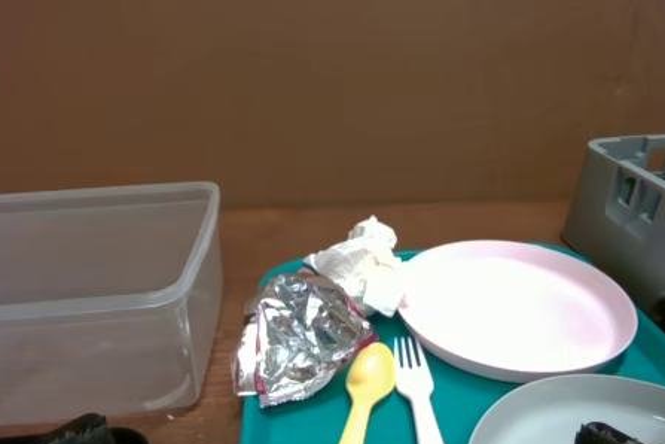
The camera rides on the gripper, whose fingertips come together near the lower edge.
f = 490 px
Operator: How much left-right adjustment before the fingers are lined up with the white napkin located at column 359, row 261? A rough figure will do. Tell me briefly.
Robot: Probably 10 mm to the right.
Operator: What's the remaining forward stroke to the white napkin located at column 359, row 261? A rough figure will do. Tell me briefly.
Robot: Around 272 mm forward.
